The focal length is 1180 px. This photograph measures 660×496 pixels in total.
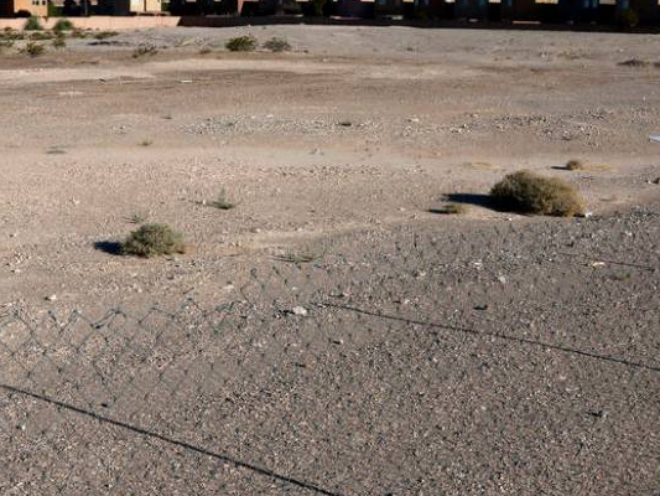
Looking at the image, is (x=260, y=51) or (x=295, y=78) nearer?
(x=295, y=78)

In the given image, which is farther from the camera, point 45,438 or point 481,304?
point 481,304

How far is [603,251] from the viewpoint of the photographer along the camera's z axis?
1461 cm

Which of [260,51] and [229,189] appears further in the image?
[260,51]

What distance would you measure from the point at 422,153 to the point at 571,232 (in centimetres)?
864

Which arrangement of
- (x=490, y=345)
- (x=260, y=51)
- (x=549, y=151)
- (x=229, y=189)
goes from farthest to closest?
(x=260, y=51) → (x=549, y=151) → (x=229, y=189) → (x=490, y=345)

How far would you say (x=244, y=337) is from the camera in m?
10.5

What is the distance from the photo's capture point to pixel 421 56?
6360cm

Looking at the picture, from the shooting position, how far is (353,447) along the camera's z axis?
26.6 ft

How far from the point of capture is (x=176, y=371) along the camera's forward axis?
9.57 metres

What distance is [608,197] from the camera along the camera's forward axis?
19.3m

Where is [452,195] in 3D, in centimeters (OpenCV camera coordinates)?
(196, -84, 1914)

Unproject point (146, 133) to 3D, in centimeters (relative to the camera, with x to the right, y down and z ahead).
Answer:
(-428, -268, 2751)

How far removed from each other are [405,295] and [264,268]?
195cm

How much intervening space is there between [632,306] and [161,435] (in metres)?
5.62

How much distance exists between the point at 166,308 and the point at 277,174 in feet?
32.4

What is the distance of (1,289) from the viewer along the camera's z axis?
12.0 m

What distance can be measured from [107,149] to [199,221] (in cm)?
845

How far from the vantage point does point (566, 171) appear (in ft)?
73.2

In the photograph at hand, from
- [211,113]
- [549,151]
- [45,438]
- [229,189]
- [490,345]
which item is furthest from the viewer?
[211,113]

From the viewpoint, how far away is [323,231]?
51.8 ft

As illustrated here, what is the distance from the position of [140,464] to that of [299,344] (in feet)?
9.56

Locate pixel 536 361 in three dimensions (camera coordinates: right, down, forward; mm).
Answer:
(1731, 952, 10048)
